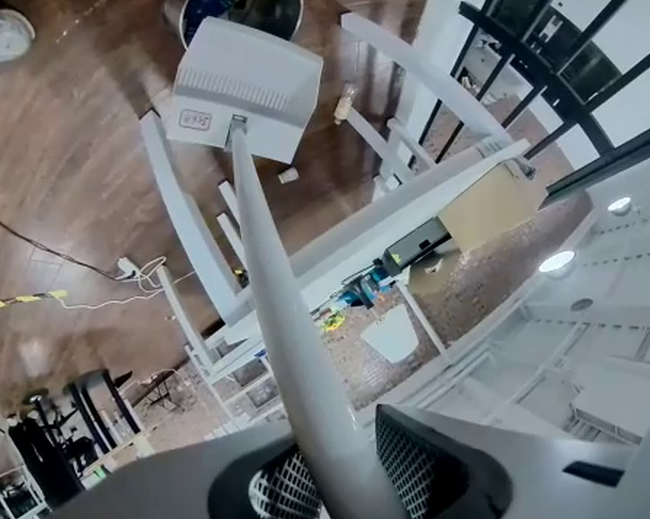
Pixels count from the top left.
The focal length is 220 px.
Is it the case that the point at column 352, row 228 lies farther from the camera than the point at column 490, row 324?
no
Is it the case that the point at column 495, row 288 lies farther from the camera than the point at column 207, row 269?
yes
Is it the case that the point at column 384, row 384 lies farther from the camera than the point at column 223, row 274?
yes
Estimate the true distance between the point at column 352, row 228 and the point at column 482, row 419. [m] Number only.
3.04
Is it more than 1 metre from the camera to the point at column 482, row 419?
yes
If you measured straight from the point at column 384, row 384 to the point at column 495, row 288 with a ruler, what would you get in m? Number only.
2.49
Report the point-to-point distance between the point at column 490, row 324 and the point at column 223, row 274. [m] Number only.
3.85
